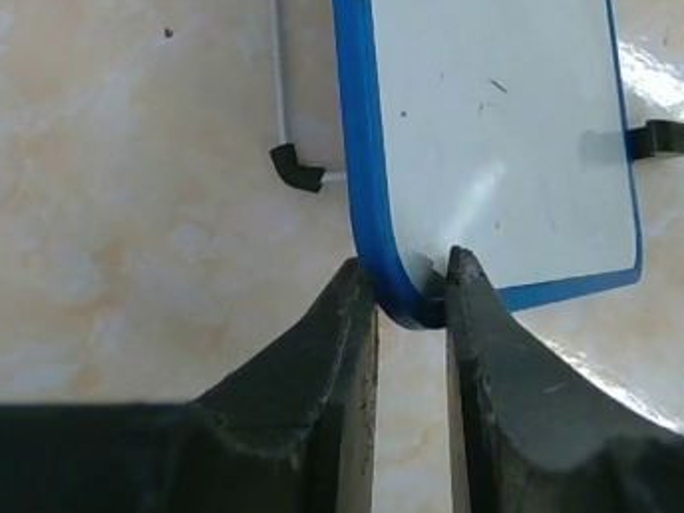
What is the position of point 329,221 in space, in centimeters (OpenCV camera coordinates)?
(-0.5, -1.5, 33.0)

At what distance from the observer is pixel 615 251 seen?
26.7cm

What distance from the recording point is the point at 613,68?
30.0 cm

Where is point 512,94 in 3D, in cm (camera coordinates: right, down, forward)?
(4.4, -4.2, 19.7)

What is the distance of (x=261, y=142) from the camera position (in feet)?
1.09

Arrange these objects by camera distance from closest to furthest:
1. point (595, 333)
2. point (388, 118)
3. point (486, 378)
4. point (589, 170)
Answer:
point (486, 378), point (388, 118), point (589, 170), point (595, 333)

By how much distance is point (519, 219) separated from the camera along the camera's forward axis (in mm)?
192

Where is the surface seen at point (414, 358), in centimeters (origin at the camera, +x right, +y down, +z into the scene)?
(3.1, 4.2, 32.7)

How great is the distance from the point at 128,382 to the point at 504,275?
0.672 feet

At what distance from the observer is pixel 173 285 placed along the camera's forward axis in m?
0.33

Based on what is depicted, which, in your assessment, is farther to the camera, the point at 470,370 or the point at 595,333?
the point at 595,333

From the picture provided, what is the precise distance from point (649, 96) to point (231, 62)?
0.597ft

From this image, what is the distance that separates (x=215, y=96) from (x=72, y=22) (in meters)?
0.07

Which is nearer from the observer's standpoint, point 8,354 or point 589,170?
point 589,170

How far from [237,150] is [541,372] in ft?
0.86

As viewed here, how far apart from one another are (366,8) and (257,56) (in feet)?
0.66

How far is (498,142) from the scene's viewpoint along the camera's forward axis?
0.612 feet

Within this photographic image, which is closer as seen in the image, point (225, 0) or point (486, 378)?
point (486, 378)

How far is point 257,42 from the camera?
334mm

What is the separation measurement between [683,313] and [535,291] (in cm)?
15.8

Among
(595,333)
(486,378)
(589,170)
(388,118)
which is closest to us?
(486,378)

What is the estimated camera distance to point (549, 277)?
204mm

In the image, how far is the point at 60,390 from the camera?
336 mm
